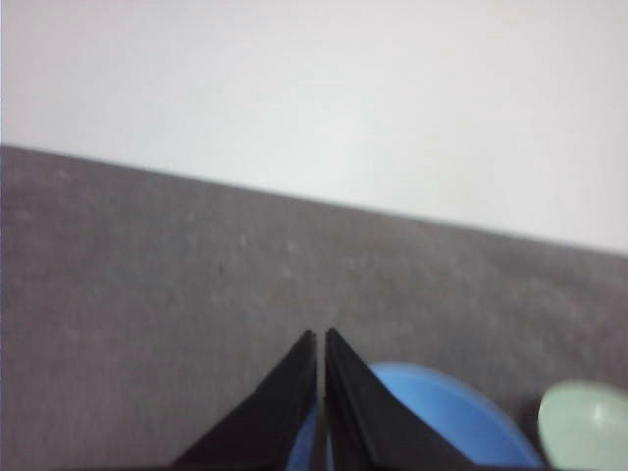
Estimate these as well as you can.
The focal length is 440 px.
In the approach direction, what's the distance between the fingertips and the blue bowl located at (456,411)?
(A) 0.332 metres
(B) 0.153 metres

(B) 0.153 metres

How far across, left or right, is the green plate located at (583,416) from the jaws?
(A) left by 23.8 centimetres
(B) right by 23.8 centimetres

(B) right by 23.8 centimetres

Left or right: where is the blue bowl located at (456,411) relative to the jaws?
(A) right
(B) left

(A) right

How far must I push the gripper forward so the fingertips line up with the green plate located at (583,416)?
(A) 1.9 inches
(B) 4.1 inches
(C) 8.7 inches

(C) 8.7 inches

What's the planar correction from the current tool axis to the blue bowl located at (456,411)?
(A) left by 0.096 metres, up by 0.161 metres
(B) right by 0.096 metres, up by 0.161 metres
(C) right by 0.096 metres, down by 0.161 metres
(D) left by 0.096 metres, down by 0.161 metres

(C) right by 0.096 metres, down by 0.161 metres

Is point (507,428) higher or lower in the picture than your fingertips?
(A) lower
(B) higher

(A) lower

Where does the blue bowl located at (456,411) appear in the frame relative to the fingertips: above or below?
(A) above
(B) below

(B) below

